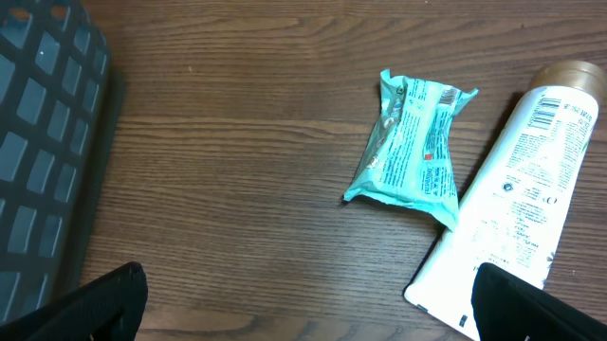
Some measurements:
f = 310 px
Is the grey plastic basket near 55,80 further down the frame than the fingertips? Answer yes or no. no
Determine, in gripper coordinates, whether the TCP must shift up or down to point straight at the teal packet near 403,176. down
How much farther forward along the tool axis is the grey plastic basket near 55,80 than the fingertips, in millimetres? 133mm
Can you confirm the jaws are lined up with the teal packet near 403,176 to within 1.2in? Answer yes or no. no
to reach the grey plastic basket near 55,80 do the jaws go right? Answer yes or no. no
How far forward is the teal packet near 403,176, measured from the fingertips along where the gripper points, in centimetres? 12.5cm
